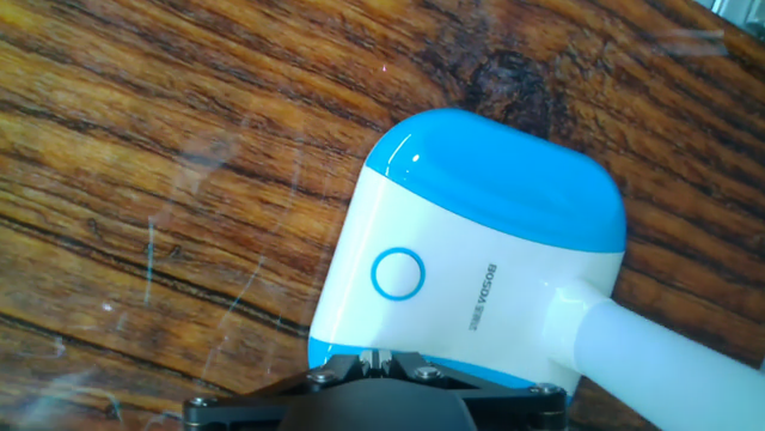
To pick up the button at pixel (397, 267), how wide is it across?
1.0 in
